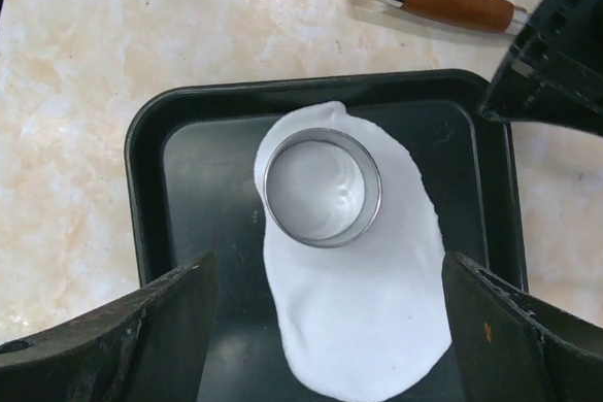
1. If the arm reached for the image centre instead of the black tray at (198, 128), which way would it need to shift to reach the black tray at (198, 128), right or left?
left
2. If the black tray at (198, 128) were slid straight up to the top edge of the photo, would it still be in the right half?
no
